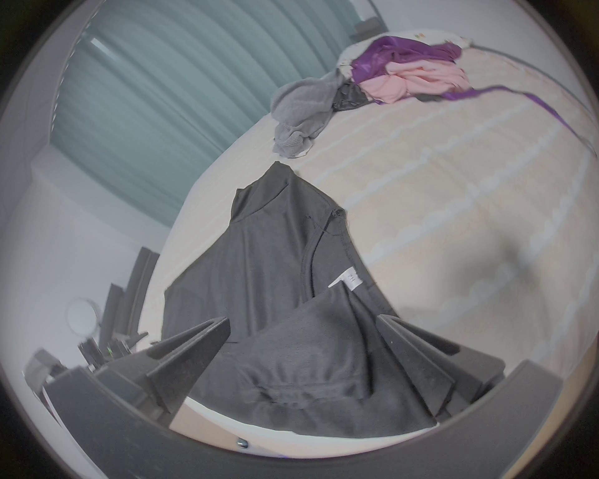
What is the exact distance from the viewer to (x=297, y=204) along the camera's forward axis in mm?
232

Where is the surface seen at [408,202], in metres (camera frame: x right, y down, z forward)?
(0.115, -0.038, 0.148)

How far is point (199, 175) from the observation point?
157.4 cm

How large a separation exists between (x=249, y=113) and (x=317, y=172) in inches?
56.07

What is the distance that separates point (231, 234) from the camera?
321mm

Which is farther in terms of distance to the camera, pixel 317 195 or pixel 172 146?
pixel 172 146

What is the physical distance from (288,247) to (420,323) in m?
0.164

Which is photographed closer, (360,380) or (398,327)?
(398,327)

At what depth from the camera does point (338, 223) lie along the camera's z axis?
185 millimetres

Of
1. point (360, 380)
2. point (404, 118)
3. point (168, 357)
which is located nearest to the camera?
point (168, 357)

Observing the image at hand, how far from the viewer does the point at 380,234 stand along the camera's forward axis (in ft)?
0.501

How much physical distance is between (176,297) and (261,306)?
35.8 cm

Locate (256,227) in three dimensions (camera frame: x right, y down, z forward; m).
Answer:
(-0.073, -0.021, 0.273)

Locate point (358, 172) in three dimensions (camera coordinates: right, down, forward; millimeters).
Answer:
(83, -93, 207)

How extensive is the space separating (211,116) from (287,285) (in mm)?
1666

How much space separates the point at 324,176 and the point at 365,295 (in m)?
0.185

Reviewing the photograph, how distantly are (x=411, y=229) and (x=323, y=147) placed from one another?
0.238 meters

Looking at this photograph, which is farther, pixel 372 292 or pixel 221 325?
pixel 372 292

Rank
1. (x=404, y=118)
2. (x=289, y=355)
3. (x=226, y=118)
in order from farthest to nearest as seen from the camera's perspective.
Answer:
(x=226, y=118), (x=404, y=118), (x=289, y=355)

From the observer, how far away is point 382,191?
0.172 metres

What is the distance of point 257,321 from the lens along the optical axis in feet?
0.603

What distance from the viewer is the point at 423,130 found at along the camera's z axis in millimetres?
171

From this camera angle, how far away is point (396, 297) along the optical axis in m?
0.119
